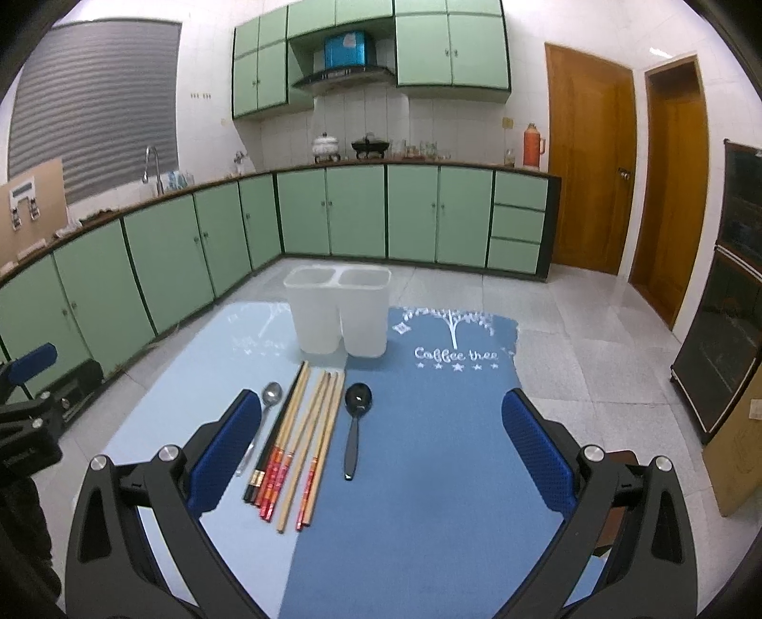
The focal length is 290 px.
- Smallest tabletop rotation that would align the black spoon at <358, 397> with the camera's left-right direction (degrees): 87
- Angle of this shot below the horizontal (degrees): 29
